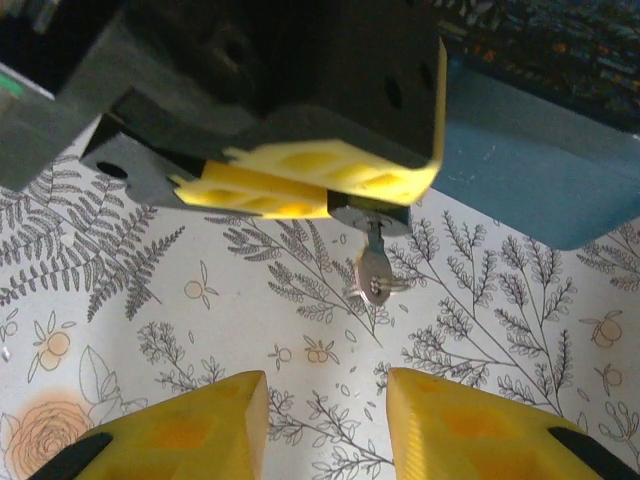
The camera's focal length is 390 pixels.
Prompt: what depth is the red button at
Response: I can't see the red button here.

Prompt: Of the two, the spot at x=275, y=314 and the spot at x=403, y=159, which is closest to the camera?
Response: The spot at x=403, y=159.

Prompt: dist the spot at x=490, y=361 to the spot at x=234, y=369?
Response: 4.5in.

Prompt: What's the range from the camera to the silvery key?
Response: 4.4in.

